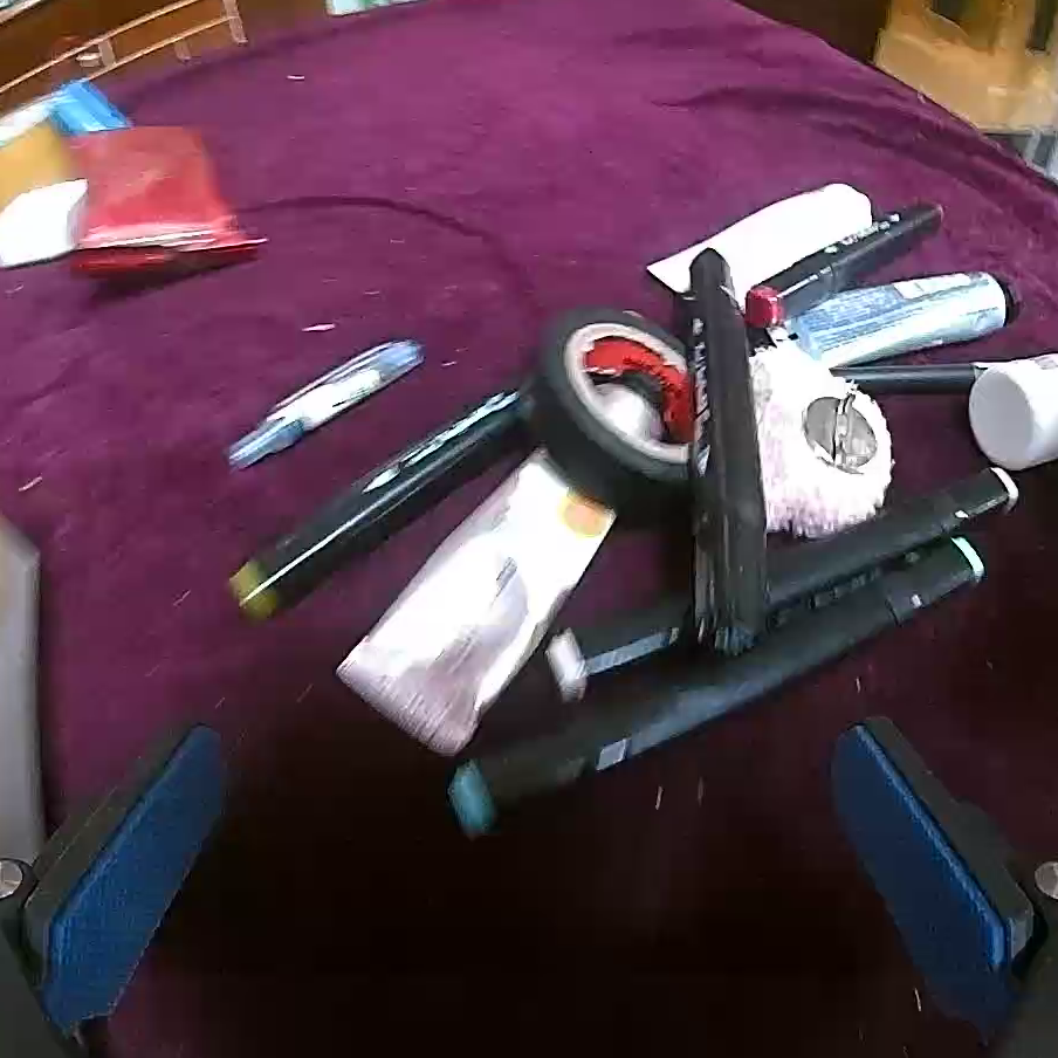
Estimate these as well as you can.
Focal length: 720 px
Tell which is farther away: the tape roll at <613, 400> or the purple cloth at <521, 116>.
The purple cloth
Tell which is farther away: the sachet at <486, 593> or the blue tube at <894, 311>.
The blue tube
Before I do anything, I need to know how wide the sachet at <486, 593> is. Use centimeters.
3.5 centimeters
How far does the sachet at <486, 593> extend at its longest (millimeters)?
71 millimeters
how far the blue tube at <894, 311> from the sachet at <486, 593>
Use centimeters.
17.2 centimeters
